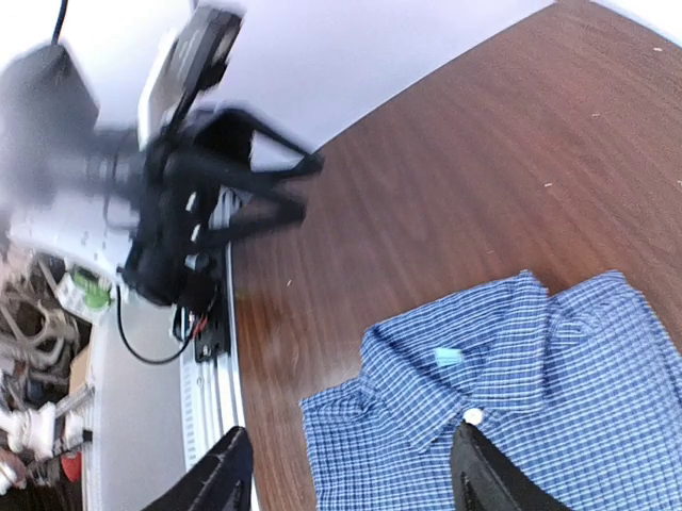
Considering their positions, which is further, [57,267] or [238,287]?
[57,267]

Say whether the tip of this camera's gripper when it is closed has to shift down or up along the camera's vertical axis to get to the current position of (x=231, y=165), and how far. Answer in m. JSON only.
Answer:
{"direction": "up", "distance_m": 0.102}

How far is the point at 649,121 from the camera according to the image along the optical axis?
0.263m

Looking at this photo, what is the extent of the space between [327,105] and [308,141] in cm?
7.1

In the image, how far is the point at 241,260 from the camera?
0.524 meters

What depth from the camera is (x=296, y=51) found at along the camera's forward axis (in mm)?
458

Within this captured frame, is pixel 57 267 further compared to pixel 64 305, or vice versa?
pixel 57 267

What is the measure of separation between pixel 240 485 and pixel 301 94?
20.75 inches

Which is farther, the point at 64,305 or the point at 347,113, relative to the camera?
the point at 64,305

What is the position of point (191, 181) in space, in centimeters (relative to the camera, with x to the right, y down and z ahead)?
(-8.5, -3.9, 18.3)

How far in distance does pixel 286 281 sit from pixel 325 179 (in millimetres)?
153

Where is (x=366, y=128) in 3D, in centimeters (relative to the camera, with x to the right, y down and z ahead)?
(2.8, -18.0, 49.8)

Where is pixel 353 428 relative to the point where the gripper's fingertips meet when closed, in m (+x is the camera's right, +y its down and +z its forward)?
(0.004, 0.094, 0.191)

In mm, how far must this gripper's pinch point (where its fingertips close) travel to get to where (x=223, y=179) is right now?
147

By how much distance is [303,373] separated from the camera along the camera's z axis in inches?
14.63

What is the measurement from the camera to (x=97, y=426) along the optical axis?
0.584m

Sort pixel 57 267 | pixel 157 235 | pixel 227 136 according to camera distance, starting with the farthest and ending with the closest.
pixel 57 267
pixel 227 136
pixel 157 235

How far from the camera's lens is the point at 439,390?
9.67 inches

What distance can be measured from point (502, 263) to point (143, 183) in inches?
11.33

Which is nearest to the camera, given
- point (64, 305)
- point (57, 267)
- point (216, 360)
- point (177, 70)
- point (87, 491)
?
point (177, 70)

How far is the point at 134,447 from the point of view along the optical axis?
0.478m

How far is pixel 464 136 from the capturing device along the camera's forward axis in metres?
0.391

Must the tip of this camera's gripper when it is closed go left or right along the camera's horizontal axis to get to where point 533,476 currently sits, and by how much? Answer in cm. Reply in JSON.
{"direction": "right", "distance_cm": 12.2}

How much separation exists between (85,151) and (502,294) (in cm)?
32.5

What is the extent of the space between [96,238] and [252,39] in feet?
1.105

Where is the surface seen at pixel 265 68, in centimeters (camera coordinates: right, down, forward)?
(-11.6, -26.7, 46.7)

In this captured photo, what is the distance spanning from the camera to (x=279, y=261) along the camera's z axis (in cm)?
47.1
